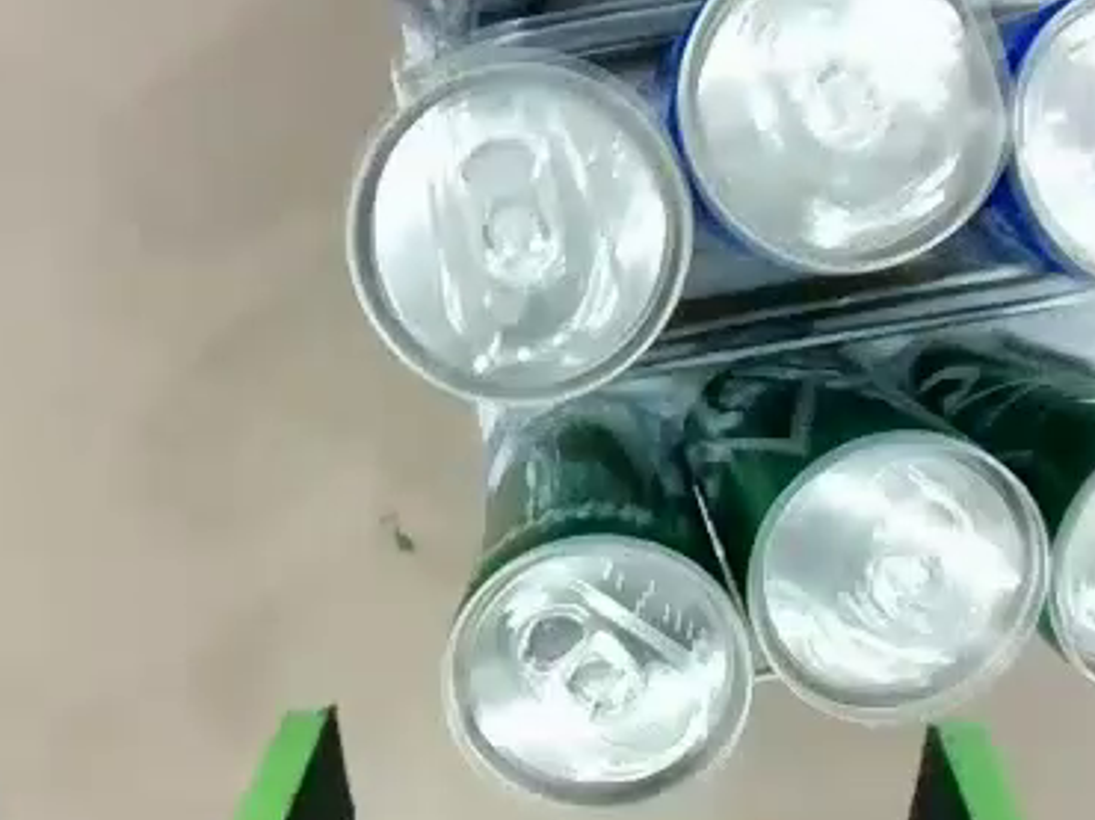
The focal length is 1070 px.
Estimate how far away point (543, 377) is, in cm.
16.1
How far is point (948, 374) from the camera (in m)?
0.256
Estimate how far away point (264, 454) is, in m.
0.307
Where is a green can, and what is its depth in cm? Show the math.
Position in the image: (886, 549)
Endpoints: (737, 580), (1007, 474)
Size in pixels = √((1007 - 737)² + (580 - 474)²) = 290 px
Actual size ≈ 4.8 cm
Depth = focal length · actual size / size in pixels = 1070 · 4.8 / 290 = 17.7 cm
